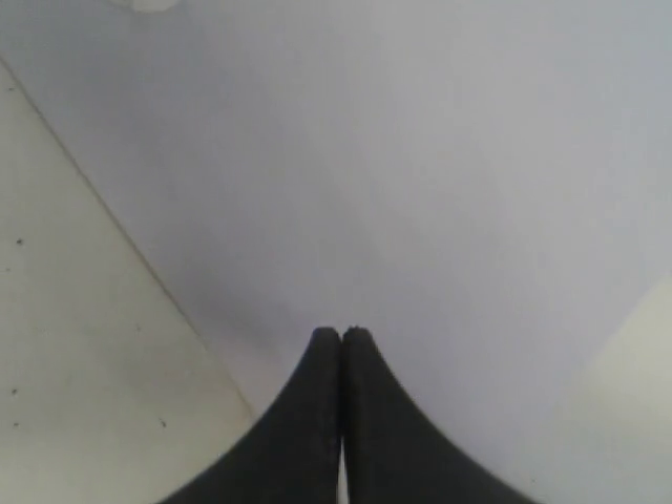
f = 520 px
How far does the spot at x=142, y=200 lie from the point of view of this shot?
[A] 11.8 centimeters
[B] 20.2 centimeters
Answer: [A]
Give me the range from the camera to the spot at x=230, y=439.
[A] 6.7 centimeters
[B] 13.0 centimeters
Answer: [B]
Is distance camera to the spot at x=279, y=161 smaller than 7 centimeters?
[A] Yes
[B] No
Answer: [B]
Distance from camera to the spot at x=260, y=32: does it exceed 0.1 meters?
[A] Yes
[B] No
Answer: [A]
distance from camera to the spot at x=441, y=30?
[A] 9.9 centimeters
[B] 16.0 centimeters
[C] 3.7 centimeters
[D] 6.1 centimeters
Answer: [B]
